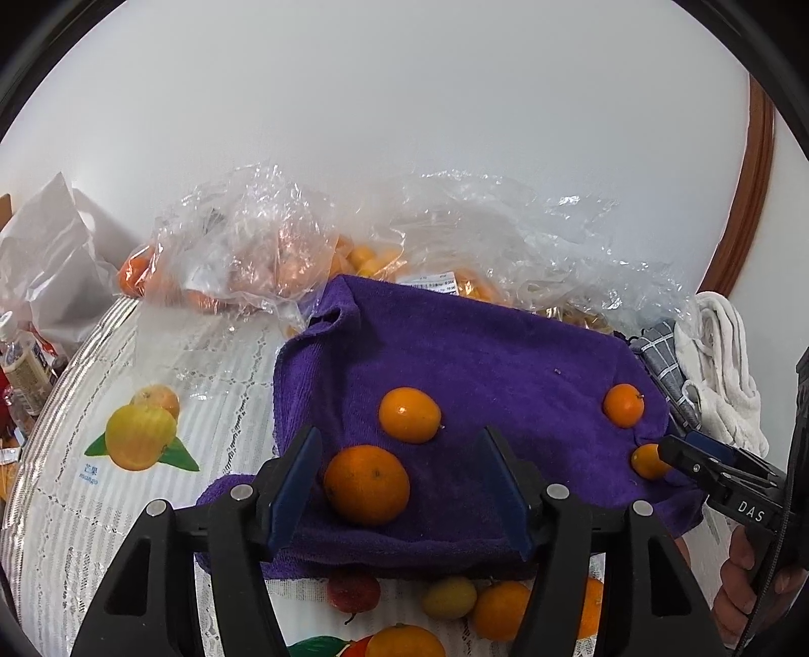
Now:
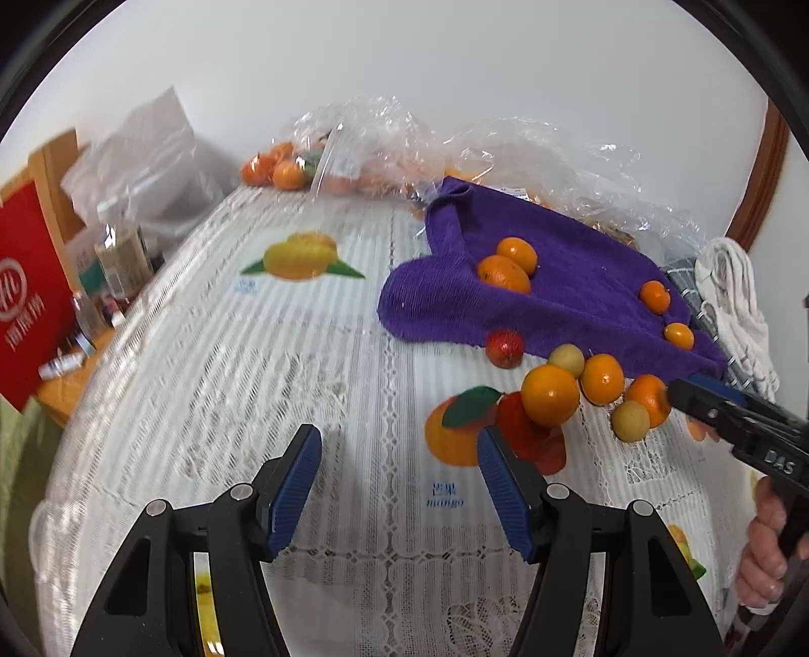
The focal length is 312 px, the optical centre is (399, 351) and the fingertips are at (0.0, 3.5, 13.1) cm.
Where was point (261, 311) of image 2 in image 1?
[100, 513]
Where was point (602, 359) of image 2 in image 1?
[504, 589]
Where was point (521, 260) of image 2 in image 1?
[409, 428]
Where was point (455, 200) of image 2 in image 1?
[320, 337]
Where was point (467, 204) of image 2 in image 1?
[351, 325]
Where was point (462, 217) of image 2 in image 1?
[341, 347]
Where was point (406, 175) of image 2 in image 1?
[280, 282]
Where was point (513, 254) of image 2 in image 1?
[400, 420]
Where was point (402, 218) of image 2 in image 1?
[270, 350]
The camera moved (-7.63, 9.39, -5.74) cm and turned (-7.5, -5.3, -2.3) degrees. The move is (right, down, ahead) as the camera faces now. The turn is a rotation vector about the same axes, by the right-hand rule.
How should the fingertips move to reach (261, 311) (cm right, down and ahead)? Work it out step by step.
Match in image 1: (100, 513)
Lens distortion: too large to triangulate
Estimated depth ≈ 17.3 cm
Right of the camera ≈ -8.3 cm
Down from the camera ≈ -2.4 cm
From the fingertips = (right, down, depth) - fingertips = (-8.3, -2.4, 17.3) - (0.0, 3.5, 13.1) = (-8.3, -5.9, 4.2) cm
Between the fingers? no
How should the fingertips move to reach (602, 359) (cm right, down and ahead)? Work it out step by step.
Match in image 1: (504, 589)
Lens distortion: too large to triangulate
Estimated depth ≈ 16.5 cm
Right of the camera ≈ 12.7 cm
Down from the camera ≈ 0.5 cm
From the fingertips = (right, down, depth) - fingertips = (12.7, 0.5, 16.5) - (0.0, 3.5, 13.1) = (12.7, -3.0, 3.4) cm
Between the fingers? no
